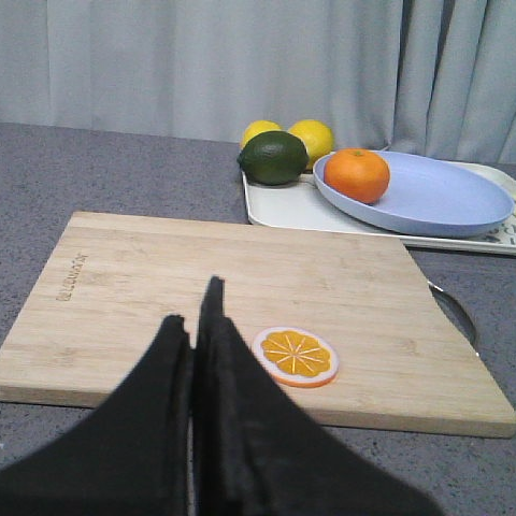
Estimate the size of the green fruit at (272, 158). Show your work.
Physical size ≈ 8.6 cm
Edge pixels: (238, 158), (307, 158)
Apparent size = 307 - 238 = 69 px
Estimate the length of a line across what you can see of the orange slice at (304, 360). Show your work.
Physical size ≈ 5.7 cm
Edge pixels: (255, 338), (334, 375)
Apparent size = √((334 - 255)² + (375 - 338)²) = 87 px
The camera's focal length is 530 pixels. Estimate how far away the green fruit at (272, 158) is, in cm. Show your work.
Depth = focal length · physical size / apparent size = 530 · 8.6 / 69 = 66.1 cm
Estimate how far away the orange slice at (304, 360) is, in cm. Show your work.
Depth = focal length · physical size / apparent size = 530 · 5.7 / 87 = 34.7 cm
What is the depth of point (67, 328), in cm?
36.7
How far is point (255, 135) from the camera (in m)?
0.704
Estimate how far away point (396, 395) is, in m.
0.337
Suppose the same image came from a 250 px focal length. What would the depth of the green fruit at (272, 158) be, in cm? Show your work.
Depth = focal length · physical size / apparent size = 250 · 8.6 / 69 = 31.2 cm
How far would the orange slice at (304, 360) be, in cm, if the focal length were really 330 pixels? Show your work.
Depth = focal length · physical size / apparent size = 330 · 5.7 / 87 = 21.6 cm
